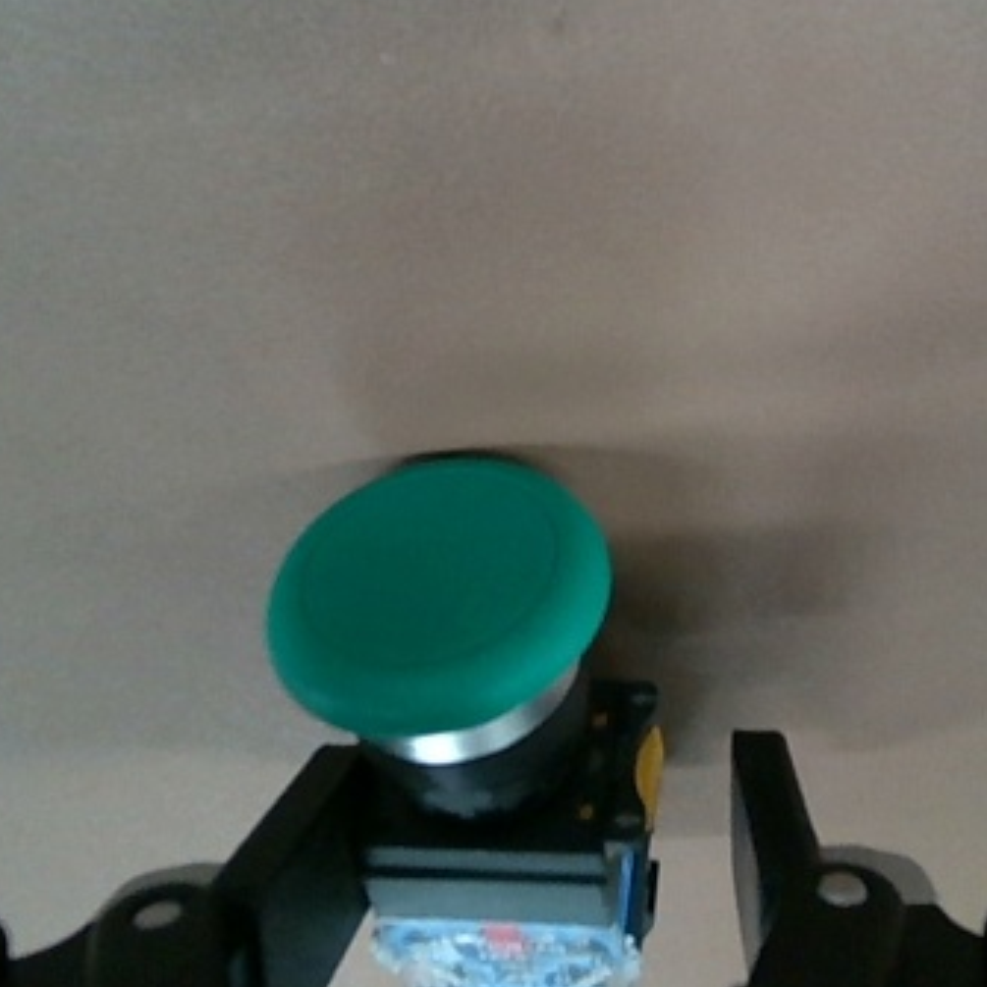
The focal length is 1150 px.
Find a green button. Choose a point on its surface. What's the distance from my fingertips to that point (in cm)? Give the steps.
Where the fingertips would meet: at (553, 792), depth ≈ 16.4 cm
Green button: at (443, 596), depth ≈ 12.2 cm
Forward = object depth − fingertip depth = 12.2 − 16.4 = -4.2 cm
Right of the fingertips ≈ -0.9 cm
Down from the fingertips ≈ -3.7 cm
Distance = √(forward² + right² + down²) = √((-4.2)² + (-0.9)² + (-3.7)²) = 5.7 cm
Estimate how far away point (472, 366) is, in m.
0.131
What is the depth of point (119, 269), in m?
0.125
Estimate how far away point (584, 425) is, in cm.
13.6
